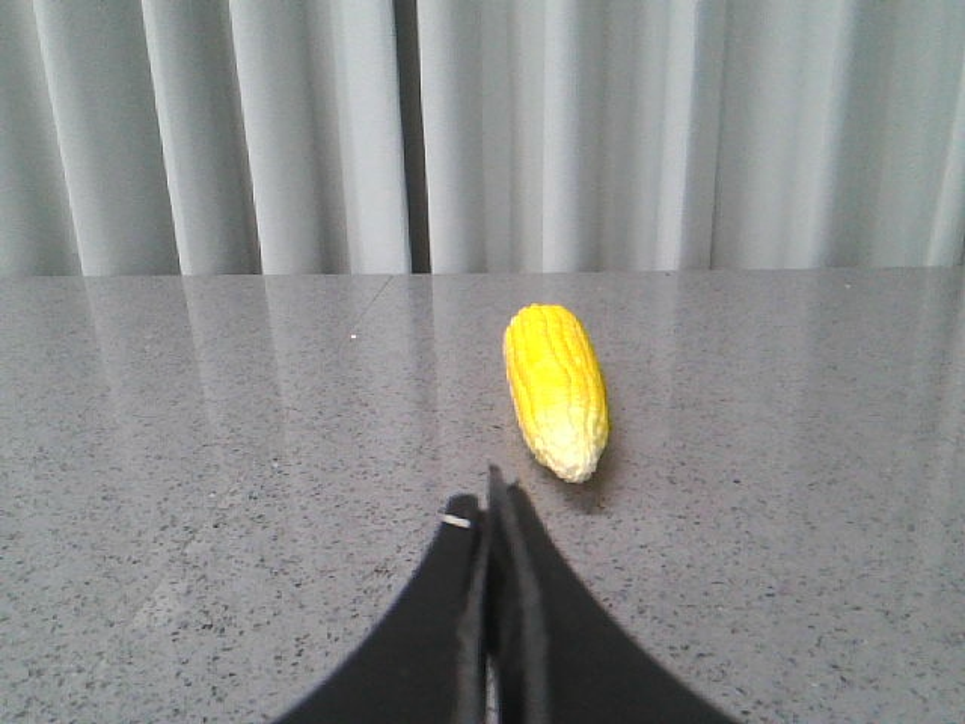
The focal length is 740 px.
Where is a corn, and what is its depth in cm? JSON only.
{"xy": [557, 386], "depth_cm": 35.4}
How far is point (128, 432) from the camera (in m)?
0.41
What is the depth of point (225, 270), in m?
0.79
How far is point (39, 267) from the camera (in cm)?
79.7
